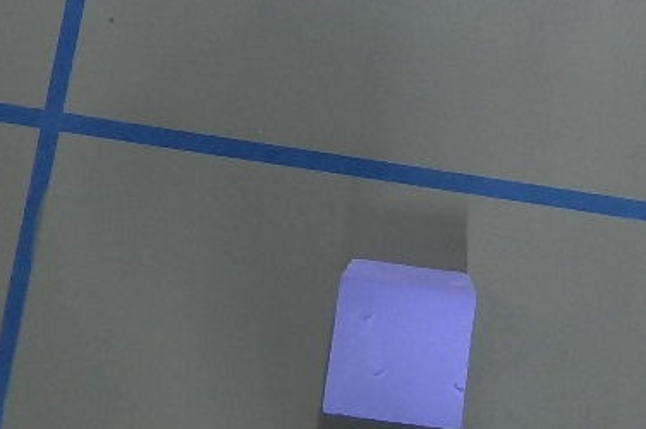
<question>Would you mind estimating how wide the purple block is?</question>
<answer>59 mm</answer>
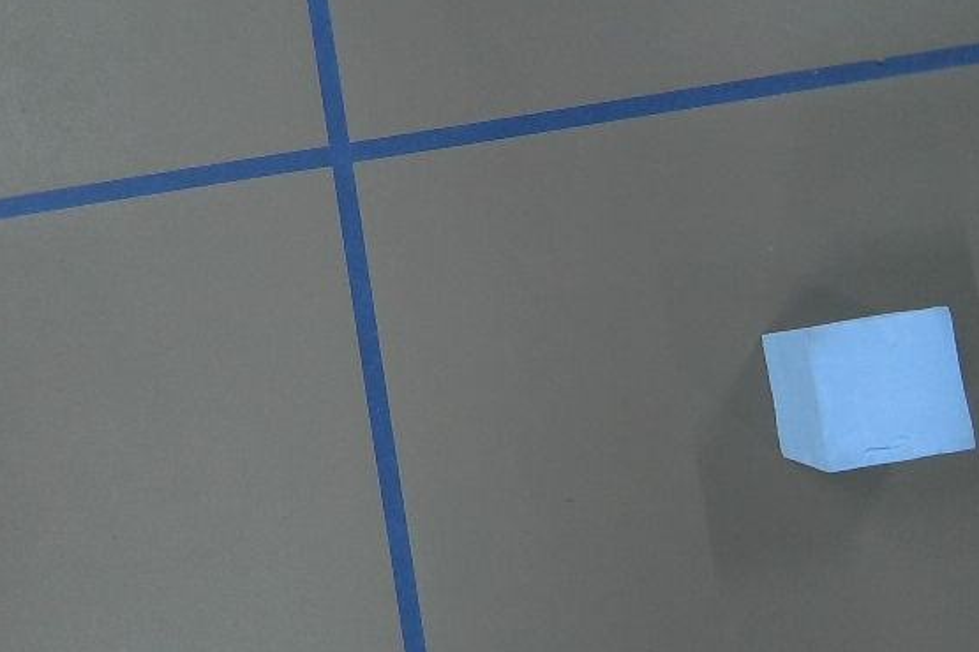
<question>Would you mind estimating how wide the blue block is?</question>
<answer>79 mm</answer>
